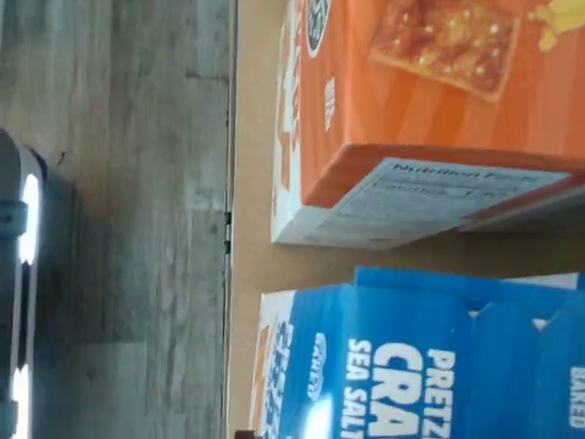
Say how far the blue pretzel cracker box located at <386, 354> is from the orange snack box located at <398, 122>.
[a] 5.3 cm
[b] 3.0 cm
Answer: a
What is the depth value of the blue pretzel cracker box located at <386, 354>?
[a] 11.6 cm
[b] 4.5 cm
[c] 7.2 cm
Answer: a
